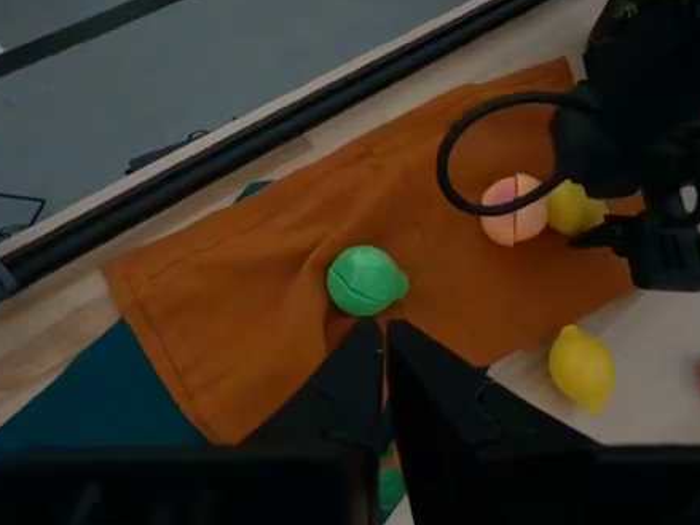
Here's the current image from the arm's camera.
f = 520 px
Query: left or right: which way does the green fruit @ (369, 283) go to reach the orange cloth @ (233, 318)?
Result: left
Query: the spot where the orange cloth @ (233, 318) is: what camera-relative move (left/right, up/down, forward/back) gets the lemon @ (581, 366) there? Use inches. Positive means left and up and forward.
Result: (+9.6, +1.3, +0.4)
